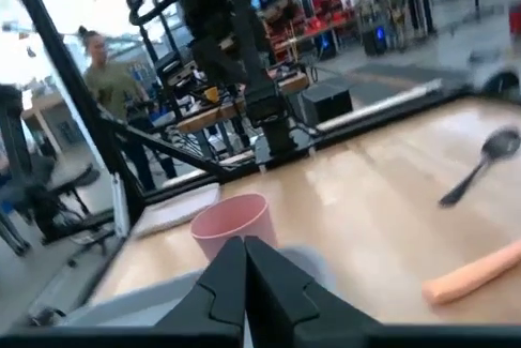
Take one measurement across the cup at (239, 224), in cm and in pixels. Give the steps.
Actual size ≈ 7.9 cm
Endpoints: (191, 235), (270, 218)
Apparent size = √((270 − 191)² + (235 − 218)²) = 81 px
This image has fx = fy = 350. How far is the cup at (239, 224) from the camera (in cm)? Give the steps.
Distance from the camera = focal length × actual size ÷ apparent size = 350 × 7.9 ÷ 81 = 34.1 cm
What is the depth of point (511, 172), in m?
0.401
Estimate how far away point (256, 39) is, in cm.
40.6
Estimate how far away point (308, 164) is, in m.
0.679
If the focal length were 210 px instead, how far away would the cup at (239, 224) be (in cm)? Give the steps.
Distance from the camera = focal length × actual size ÷ apparent size = 210 × 7.9 ÷ 81 = 20.5 cm
